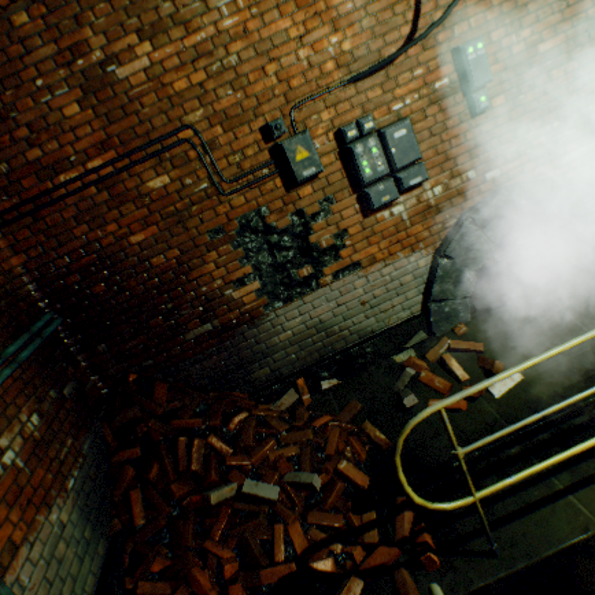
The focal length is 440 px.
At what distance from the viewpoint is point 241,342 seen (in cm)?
459

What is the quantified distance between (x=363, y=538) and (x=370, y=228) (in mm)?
2750

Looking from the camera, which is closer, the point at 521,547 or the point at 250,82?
the point at 521,547

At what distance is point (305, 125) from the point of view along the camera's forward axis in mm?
4013

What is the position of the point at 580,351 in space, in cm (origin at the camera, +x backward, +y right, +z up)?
(-410, 261, -50)

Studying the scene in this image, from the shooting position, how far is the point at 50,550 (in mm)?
2972

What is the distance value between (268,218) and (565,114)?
3.13 metres

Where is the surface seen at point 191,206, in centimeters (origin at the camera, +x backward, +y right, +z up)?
(-408, -100, 86)

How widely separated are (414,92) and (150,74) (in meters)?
2.38

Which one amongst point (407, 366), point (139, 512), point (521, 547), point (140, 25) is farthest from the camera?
point (407, 366)

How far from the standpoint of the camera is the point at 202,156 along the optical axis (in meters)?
3.94

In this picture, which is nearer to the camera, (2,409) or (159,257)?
(2,409)

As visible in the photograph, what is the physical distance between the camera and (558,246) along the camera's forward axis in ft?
15.7

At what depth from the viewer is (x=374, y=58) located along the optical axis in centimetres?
392

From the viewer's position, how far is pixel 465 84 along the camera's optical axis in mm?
4025

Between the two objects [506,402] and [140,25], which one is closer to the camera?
[140,25]

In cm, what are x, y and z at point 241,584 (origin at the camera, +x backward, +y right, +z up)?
(-326, -41, -210)

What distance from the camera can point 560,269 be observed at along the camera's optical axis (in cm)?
478

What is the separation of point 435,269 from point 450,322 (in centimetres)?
62

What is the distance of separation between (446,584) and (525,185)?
3.53m

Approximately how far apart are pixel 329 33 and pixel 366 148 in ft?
3.40

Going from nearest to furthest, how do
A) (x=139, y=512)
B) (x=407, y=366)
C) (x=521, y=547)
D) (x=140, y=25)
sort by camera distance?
(x=521, y=547), (x=140, y=25), (x=139, y=512), (x=407, y=366)

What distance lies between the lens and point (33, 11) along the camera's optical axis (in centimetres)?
343
